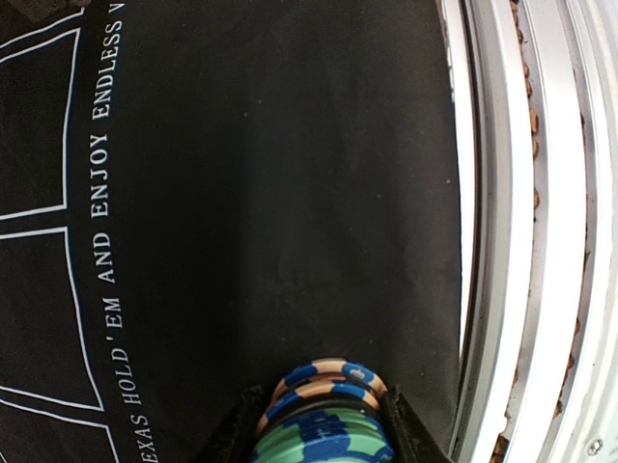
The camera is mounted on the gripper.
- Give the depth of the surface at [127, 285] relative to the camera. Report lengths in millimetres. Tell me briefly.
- Roughly 91 mm from the viewpoint.
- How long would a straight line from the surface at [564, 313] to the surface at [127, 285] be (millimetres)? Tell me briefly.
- 158 mm or so.
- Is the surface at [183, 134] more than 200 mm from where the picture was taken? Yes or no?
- no
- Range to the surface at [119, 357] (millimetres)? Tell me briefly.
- The surface at [119, 357] sits about 92 mm away.
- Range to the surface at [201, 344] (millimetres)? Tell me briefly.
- The depth is 93 mm.
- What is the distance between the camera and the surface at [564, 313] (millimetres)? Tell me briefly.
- Maybe 100 mm.
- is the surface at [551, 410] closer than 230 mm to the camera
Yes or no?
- yes
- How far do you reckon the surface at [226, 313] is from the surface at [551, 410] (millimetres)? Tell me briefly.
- About 139 mm apart.
